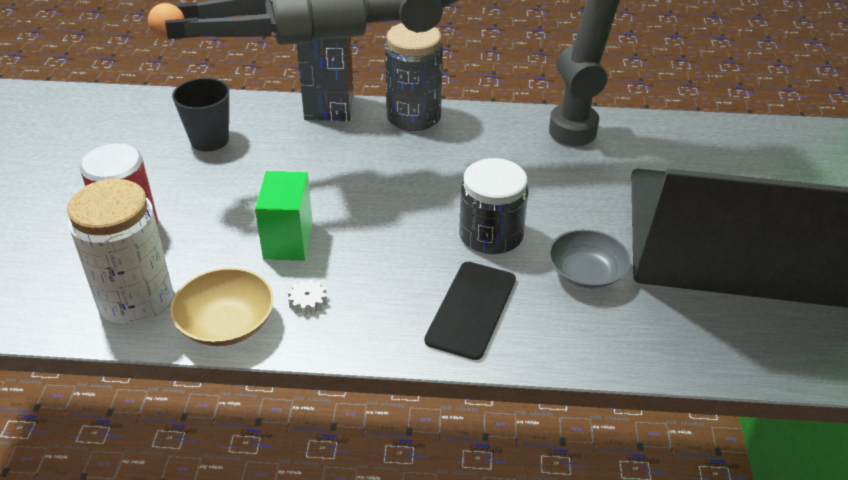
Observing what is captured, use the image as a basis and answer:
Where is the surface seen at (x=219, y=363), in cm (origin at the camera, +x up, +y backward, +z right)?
(-13.7, -97.8, -22.6)

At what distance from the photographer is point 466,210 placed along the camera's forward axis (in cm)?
108.2

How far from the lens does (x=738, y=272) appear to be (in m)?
1.025

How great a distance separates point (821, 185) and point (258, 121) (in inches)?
31.14

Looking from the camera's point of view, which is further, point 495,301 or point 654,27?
point 654,27

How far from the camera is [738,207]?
0.932 metres

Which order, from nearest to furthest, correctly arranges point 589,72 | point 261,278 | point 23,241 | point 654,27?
point 261,278 → point 23,241 → point 589,72 → point 654,27

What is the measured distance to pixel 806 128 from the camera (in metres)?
1.325

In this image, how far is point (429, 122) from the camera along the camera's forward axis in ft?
4.271

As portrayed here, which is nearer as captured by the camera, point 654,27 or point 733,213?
point 733,213

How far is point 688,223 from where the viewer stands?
0.966 m

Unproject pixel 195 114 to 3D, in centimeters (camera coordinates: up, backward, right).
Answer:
(17.2, -121.3, -31.4)

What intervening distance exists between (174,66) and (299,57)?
1759 mm

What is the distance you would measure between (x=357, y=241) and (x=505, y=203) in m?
0.202

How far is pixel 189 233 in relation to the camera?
3.732ft

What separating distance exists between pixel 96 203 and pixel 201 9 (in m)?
0.289

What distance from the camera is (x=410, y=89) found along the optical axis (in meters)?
1.255
